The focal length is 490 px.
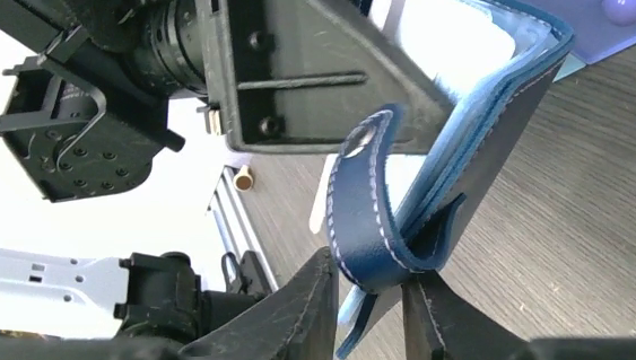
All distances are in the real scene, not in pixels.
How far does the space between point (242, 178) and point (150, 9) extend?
0.43 metres

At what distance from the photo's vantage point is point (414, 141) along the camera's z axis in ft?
0.46

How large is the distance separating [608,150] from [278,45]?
0.563 feet

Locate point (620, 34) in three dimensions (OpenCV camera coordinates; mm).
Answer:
(148, -72, 225)

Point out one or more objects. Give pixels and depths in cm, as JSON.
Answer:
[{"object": "navy strap", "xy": [366, 216], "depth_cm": 10.9}]

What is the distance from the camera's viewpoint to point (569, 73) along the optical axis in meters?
0.26

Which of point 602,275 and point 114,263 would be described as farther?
point 114,263

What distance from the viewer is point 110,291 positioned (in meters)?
0.42

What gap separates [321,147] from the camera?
165 millimetres

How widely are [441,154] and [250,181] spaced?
55.6 centimetres

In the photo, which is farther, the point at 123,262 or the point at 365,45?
the point at 123,262

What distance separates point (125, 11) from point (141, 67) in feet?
0.09

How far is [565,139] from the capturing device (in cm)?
25.4

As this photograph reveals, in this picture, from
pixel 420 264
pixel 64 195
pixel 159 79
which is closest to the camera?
pixel 420 264

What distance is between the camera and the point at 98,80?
254 millimetres

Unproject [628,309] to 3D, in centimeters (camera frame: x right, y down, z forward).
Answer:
(14.1, 5.9, 20.3)

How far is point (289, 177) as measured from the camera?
559mm

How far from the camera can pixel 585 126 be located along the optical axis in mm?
245
